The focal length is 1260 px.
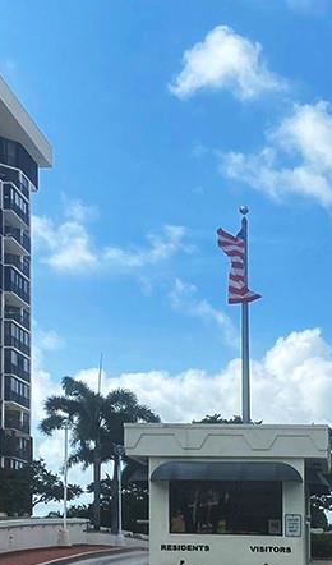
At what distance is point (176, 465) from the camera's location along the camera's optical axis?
97.3 feet

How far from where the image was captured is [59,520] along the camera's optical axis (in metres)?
56.6

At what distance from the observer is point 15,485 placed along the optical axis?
3043 inches

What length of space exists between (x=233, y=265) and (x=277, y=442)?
714cm

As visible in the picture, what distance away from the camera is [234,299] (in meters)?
34.9

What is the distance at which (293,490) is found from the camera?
29610 millimetres

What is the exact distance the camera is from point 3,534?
4650 cm

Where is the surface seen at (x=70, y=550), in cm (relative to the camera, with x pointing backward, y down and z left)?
(-5133, 1095, 389)

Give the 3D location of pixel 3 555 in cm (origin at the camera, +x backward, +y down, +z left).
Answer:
(-4516, 979, 584)

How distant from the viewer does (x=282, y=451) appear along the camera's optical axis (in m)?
29.6

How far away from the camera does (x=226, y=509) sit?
1180 inches

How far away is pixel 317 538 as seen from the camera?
39928mm

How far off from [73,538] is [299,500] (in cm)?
3003

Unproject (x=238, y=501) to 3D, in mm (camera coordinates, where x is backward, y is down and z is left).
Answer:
(-29905, 5251, -1727)
